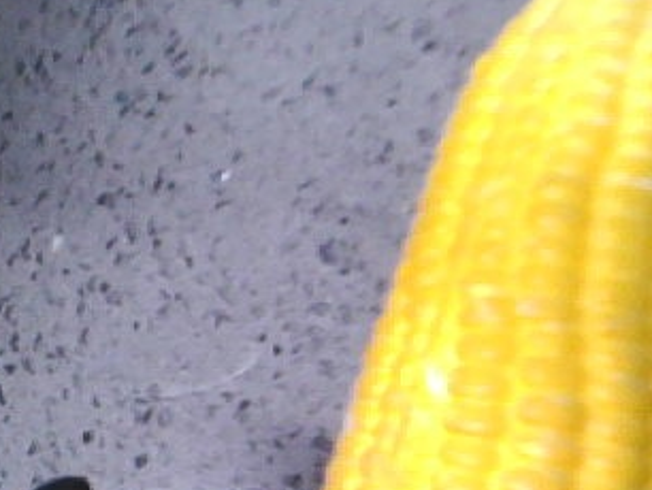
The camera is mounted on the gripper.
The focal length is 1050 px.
Give me the depth of the spot at (246, 197). -> 18.4 cm
What is the true 3D distance from the spot at (555, 378) to the spot at (506, 354)? -> 0.6 cm
Range to the spot at (506, 354)? -> 11.9 cm
What's the camera depth reading for the spot at (555, 378)? -> 11.7 cm
depth from camera for the spot at (207, 26) -> 19.5 cm
Can you estimate how far the spot at (207, 26) is from the spot at (246, 197)? -> 3.4 cm
